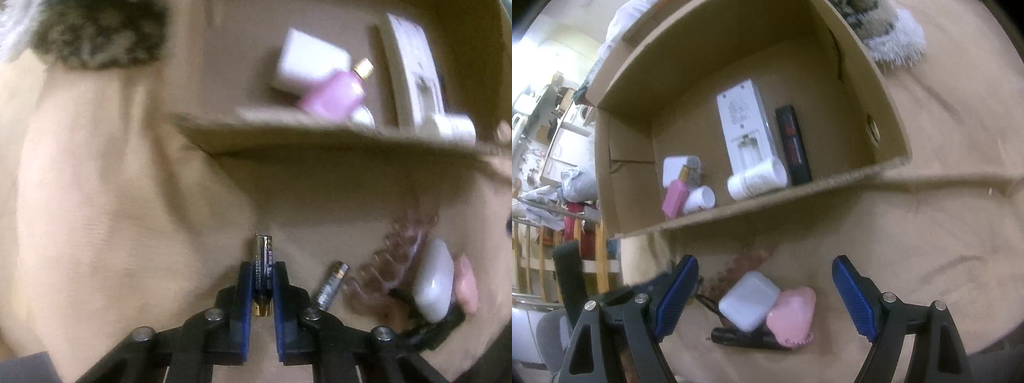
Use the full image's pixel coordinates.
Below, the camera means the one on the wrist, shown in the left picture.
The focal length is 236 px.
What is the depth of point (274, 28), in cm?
13.7
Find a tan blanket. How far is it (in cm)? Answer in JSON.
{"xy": [92, 213], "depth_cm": 11.7}
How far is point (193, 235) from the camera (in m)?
0.122
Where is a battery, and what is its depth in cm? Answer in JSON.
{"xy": [262, 272], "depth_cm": 11.2}
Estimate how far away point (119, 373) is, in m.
0.048
